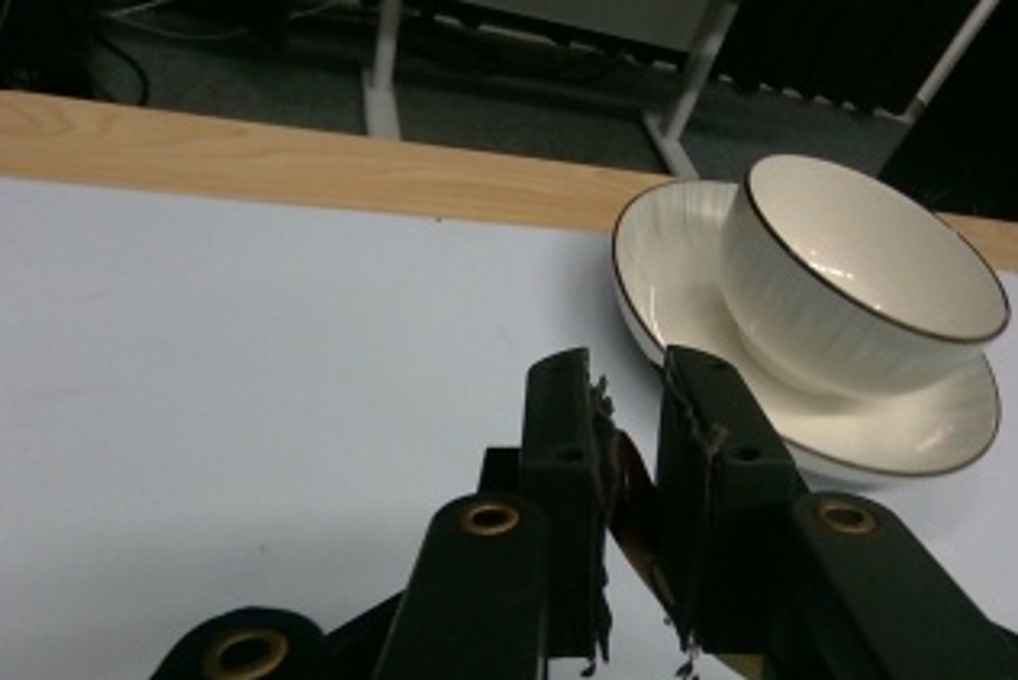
the white bowl at pixel <839, 223> breadth - 3.9 inches
the saucer depth from viewpoint - 11.5 inches
the white bowl at pixel <839, 223> depth from viewpoint - 12.4 inches
straight-line distance the saucer at pixel <919, 433> to the white bowl at pixel <839, 223> - 3.9 inches
